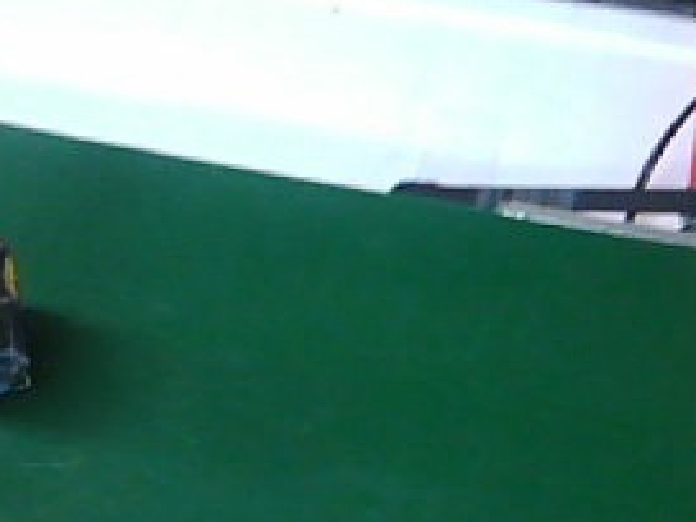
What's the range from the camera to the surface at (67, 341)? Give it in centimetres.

36 cm

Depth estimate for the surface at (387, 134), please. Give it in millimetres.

489 mm

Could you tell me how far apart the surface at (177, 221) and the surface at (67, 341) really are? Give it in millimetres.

51 mm

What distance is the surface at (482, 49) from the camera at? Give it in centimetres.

51 cm

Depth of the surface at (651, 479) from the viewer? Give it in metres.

0.34 m

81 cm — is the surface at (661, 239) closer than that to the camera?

yes

